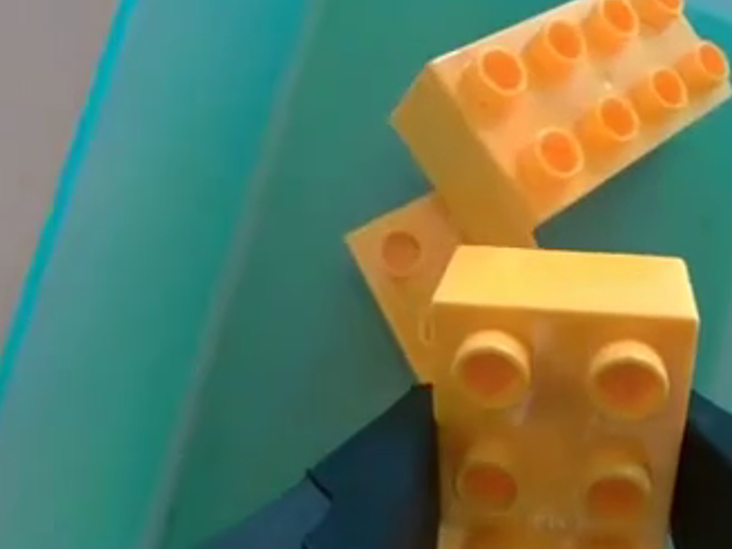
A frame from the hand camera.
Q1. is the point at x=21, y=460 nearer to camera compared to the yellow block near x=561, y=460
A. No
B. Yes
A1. A

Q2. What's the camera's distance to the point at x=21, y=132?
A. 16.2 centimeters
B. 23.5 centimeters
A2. A

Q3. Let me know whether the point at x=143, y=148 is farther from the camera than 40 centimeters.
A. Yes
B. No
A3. B

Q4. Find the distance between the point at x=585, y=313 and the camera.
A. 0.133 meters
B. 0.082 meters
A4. B

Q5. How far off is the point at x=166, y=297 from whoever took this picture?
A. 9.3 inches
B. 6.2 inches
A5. B

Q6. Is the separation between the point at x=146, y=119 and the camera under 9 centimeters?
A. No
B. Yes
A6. A

